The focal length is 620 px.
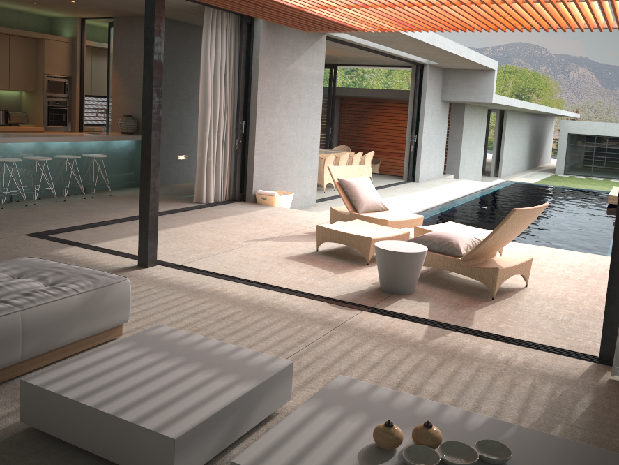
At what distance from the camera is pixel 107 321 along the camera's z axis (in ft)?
12.7

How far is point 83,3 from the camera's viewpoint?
943 cm

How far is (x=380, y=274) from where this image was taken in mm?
5475

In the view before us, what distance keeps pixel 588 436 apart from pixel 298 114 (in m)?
8.38

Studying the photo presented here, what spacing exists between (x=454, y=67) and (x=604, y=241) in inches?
335

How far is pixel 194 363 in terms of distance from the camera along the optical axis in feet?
10.3

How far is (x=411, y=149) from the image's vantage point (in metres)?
16.9

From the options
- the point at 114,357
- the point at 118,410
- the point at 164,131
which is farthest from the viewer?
the point at 164,131

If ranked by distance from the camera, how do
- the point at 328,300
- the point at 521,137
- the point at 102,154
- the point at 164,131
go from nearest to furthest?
the point at 328,300, the point at 102,154, the point at 164,131, the point at 521,137

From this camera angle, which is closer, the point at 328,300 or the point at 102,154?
the point at 328,300

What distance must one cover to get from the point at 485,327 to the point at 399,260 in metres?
0.95

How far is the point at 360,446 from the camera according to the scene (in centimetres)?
246

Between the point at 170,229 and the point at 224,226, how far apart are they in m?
0.70

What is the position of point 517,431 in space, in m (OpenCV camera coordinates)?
(0.87, 0.83, 2.64)

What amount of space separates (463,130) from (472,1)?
47.8 ft

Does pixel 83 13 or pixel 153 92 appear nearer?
pixel 153 92

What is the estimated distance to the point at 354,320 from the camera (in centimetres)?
463

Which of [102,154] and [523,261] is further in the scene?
[102,154]

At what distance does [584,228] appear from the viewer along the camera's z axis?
11.2 m

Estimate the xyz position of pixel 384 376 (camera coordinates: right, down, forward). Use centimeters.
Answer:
(44, 84, 370)

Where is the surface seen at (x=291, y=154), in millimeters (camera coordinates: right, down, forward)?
(-313, -1368, 10776)

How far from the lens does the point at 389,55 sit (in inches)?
570

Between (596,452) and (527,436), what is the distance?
262 mm
